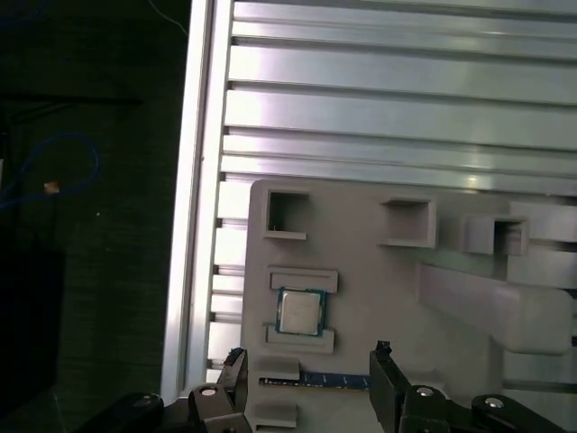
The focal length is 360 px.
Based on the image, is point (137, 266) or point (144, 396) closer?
point (144, 396)

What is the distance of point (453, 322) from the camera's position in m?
0.295

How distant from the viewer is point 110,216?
1.169 m

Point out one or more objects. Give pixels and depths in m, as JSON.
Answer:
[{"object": "cpu", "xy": [297, 312], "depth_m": 0.282}, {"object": "grey fixture block", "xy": [369, 290], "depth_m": 0.296}]

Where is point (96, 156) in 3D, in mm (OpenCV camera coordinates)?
(-631, -215, 1177)

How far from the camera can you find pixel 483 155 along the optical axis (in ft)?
1.005

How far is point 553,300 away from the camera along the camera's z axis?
0.156m

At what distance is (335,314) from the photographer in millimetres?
296

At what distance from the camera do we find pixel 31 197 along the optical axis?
117.3 cm

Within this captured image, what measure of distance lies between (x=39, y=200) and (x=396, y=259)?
1.269m

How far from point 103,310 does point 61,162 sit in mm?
509

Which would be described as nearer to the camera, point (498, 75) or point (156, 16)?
point (498, 75)

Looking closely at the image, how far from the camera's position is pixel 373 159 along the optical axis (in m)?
0.308

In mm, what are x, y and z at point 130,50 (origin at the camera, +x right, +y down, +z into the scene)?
(-526, -575, 1187)

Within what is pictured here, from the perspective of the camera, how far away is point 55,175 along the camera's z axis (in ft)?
3.858

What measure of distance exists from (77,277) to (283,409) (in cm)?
111.2

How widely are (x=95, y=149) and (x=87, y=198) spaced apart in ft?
0.537

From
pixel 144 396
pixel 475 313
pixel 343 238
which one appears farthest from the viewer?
pixel 343 238
